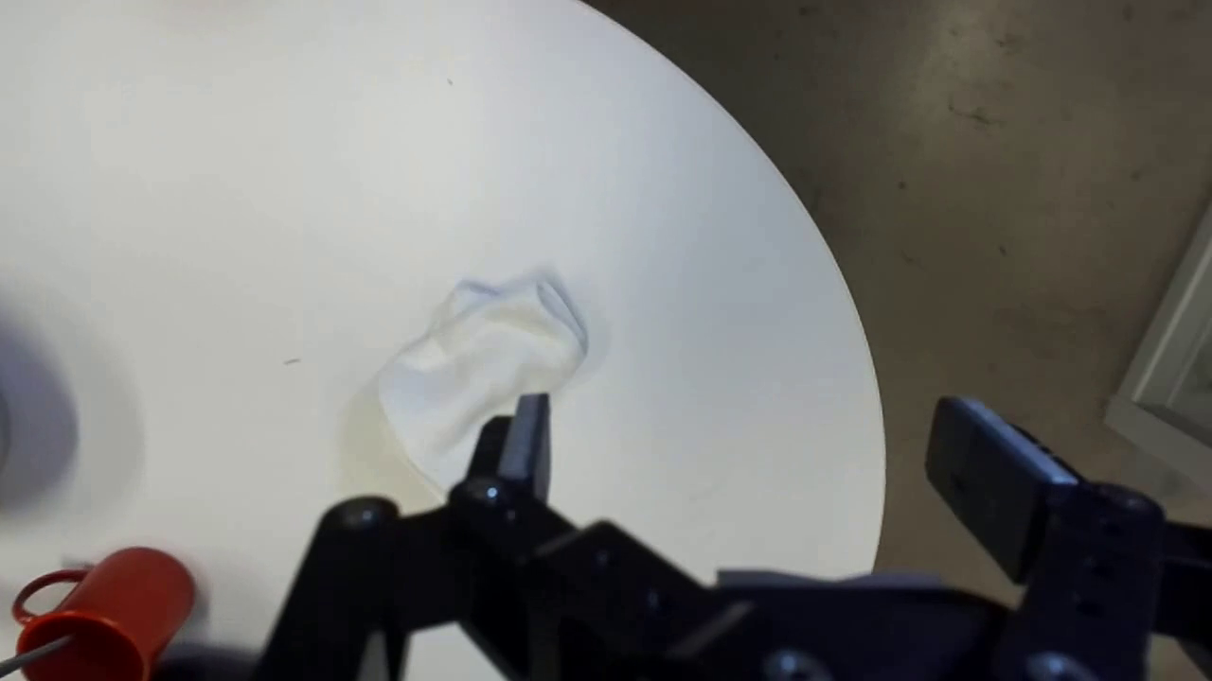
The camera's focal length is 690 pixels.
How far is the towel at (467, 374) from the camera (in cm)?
50.5
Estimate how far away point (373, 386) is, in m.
0.523
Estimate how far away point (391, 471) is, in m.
0.546
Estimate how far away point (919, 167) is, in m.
1.432
